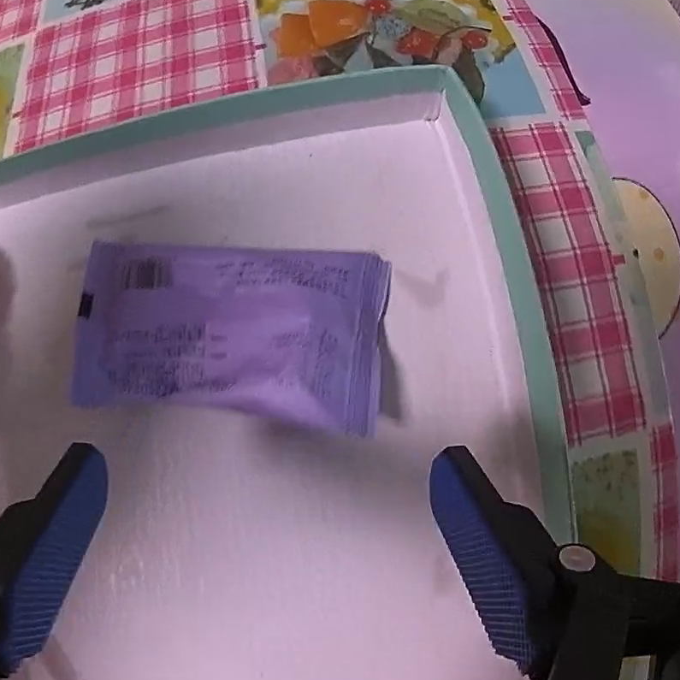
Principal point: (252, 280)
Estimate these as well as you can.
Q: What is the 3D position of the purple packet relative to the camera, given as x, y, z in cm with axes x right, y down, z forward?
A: [0.4, 0.7, 16.0]
